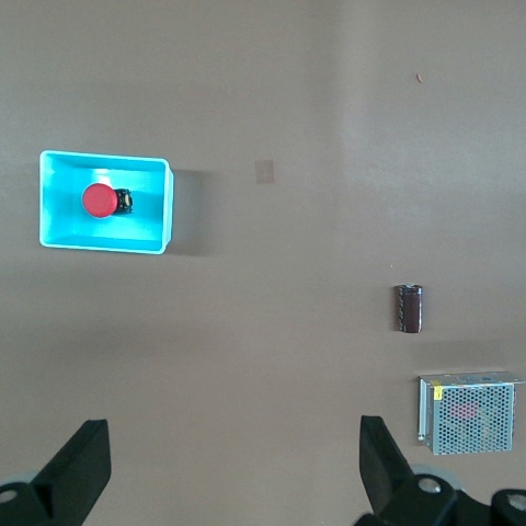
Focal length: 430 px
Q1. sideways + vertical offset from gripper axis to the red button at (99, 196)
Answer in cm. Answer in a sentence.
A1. The in-plane displacement from the gripper axis to the red button at (99, 196) amounts to 17.4 centimeters to the left and 11.4 centimeters up.

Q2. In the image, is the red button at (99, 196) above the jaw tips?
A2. Yes.

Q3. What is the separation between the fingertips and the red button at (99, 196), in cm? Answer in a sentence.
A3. Right now, the red button at (99, 196) is 37.9 centimeters from the gripper tips.

